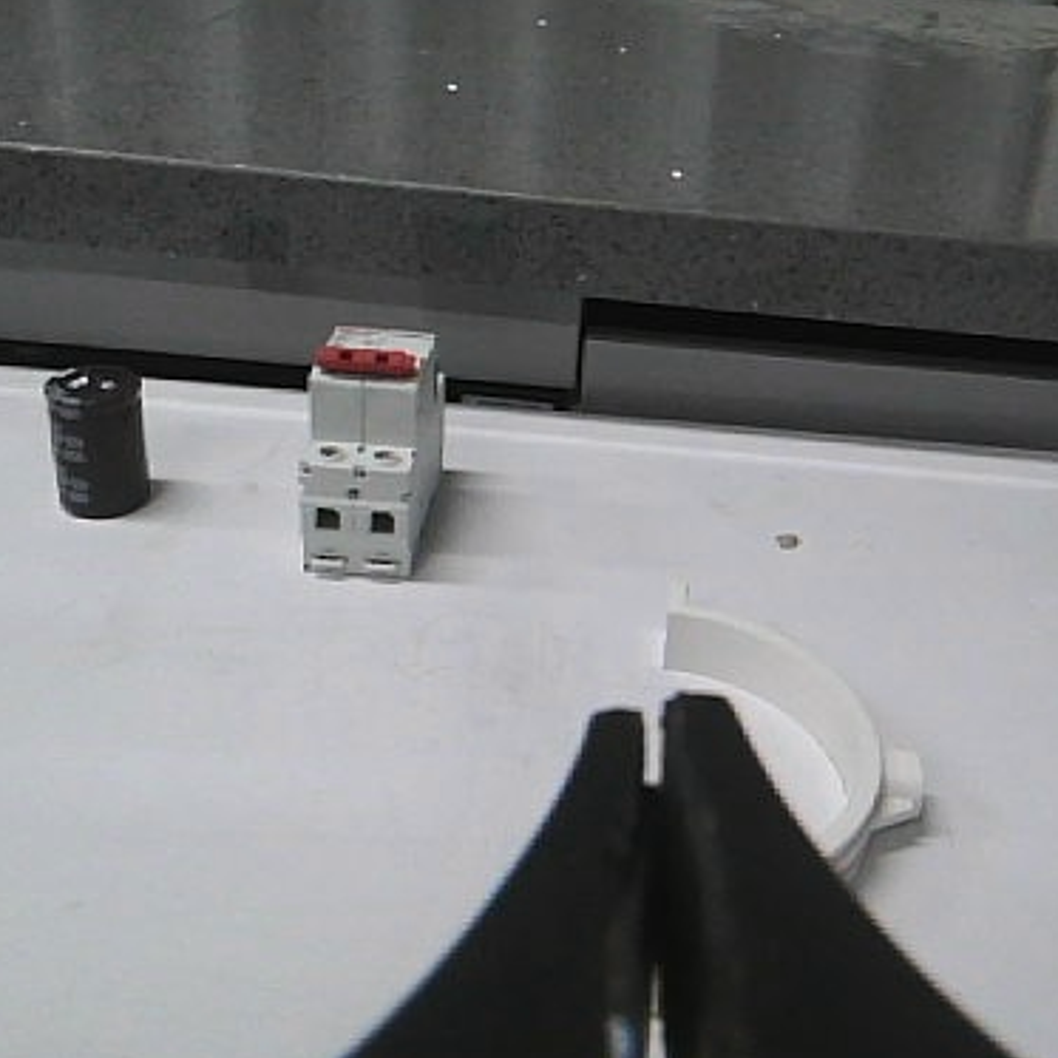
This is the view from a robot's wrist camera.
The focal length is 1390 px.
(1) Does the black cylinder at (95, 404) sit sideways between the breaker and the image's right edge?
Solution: No
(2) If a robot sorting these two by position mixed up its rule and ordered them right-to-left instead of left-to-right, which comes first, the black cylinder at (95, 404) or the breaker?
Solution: The breaker
